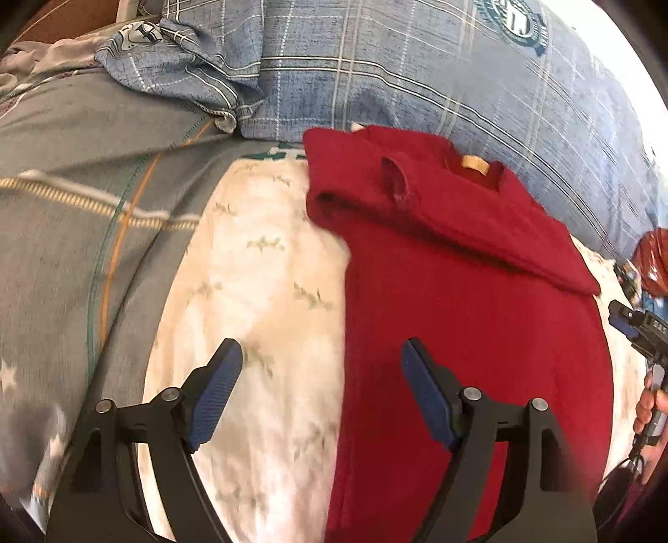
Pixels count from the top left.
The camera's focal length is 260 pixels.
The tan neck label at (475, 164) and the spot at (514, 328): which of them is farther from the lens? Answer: tan neck label at (475, 164)
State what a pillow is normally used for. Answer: A pillow is normally used to support the head while resting or sleeping.
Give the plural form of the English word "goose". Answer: The plural of "goose" is "geese".
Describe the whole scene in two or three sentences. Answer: A red garment, partly folded over at the top, lies on a cream sheet with a small leafy print. A blue plaid pillow is behind it and a grey cloth with stripes is on the left. Dark gripper fingers reach in from the bottom, and a hand is partly visible at the right edge holding a similar dark device.
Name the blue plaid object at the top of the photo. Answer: A pillow
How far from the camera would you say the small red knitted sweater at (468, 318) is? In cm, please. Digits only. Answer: 14.5
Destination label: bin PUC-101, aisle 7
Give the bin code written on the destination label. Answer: The bin code is PUC-101.
